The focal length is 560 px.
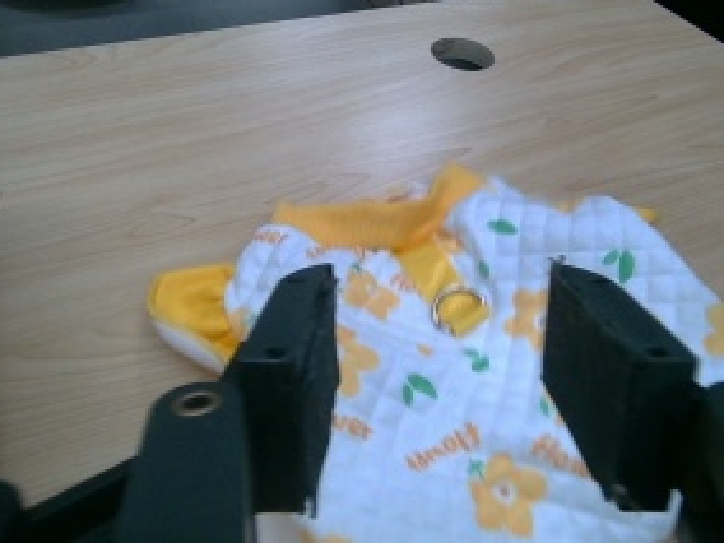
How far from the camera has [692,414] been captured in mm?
68

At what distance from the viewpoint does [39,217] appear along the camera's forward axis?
0.279 m

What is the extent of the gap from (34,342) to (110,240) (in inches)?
2.40

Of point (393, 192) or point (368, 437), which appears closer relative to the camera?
point (368, 437)

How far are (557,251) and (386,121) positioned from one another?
6.13 inches

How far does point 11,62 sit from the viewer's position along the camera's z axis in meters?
0.364

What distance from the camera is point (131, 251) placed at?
270 millimetres

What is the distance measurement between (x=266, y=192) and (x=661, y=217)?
0.228m

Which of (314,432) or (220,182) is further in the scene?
(220,182)

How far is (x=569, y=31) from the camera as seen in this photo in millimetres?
463

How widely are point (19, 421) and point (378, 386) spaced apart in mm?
135

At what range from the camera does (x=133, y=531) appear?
1.97 inches

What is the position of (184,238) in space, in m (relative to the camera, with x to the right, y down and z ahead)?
(-0.087, -0.016, 0.277)

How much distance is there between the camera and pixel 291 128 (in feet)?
1.123

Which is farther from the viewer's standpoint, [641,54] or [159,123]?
[641,54]

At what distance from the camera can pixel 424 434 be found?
7.73 inches

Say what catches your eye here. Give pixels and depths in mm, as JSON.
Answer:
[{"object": "garment", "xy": [483, 457], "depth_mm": 193}]

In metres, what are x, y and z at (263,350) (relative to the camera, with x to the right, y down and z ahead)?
(-0.013, 0.011, 0.074)
